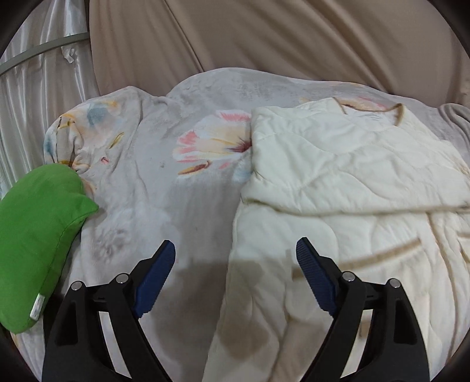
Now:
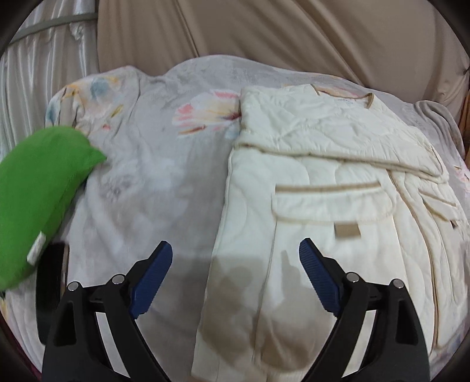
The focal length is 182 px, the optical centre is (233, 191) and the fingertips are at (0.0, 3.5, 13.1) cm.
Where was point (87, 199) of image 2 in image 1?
[81, 257]
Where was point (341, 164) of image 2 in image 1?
[377, 219]
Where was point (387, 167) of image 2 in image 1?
[427, 210]
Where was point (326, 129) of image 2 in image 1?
[361, 171]
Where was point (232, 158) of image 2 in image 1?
[238, 221]
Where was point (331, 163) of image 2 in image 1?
[367, 220]
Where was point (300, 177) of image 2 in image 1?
[326, 249]
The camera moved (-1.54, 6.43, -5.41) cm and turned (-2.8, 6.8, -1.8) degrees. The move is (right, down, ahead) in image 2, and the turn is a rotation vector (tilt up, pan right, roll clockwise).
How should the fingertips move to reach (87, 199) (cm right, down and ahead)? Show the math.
In image 1: (81, 257)
Lens distortion: too large to triangulate
Estimated depth ≈ 20.7 cm
Right of the camera ≈ -21.9 cm
Down from the camera ≈ 1.3 cm
From the fingertips = (right, down, depth) − fingertips = (-21.9, 1.3, 20.7) − (0.0, 3.5, 13.1) = (-21.9, -2.2, 7.6) cm
Between the fingers? no
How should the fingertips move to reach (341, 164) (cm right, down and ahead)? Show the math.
In image 1: (377, 219)
Lens distortion: too large to triangulate
Estimated depth ≈ 21.5 cm
Right of the camera ≈ 14.6 cm
Down from the camera ≈ -3.6 cm
From the fingertips = (right, down, depth) − fingertips = (14.6, -3.6, 21.5) − (0.0, 3.5, 13.1) = (14.6, -7.1, 8.4) cm
Between the fingers? no
